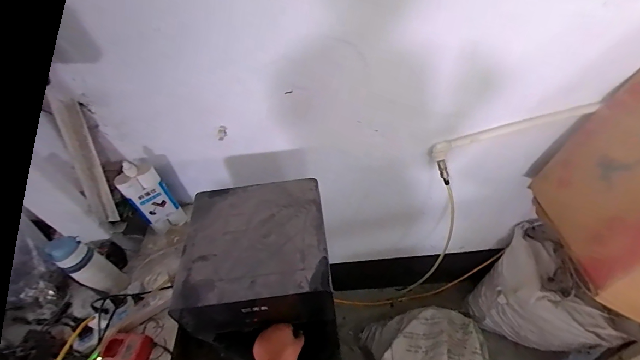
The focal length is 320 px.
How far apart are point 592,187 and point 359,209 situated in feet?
2.072

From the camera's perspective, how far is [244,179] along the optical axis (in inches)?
36.14

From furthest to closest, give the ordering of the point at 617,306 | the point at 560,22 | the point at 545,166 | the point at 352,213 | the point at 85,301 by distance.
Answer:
1. the point at 352,213
2. the point at 545,166
3. the point at 85,301
4. the point at 560,22
5. the point at 617,306

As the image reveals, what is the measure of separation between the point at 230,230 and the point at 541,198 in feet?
2.745

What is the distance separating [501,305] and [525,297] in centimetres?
14.9

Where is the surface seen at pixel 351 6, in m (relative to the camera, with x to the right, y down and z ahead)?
(0.065, -0.360, 0.655)

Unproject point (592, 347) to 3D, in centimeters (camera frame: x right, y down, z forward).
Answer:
(108.0, 66.6, 125.1)

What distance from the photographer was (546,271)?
1.111 metres

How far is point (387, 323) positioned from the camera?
4.518 feet

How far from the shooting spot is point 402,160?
0.942 m

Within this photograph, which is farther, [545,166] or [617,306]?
[545,166]

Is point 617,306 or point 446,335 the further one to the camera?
point 446,335

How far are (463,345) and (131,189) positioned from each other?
4.252 ft

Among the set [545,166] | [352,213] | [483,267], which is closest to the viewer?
[545,166]

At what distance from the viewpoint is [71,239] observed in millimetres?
709

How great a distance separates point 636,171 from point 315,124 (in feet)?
2.376

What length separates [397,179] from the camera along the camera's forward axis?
3.312 ft

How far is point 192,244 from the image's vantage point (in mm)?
685

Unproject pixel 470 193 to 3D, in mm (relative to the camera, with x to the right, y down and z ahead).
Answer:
(550, 49, 1153)

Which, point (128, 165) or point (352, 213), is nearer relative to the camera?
point (128, 165)

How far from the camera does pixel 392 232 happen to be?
1.244m

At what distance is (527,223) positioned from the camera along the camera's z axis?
1207 mm

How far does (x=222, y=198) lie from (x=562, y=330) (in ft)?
3.918
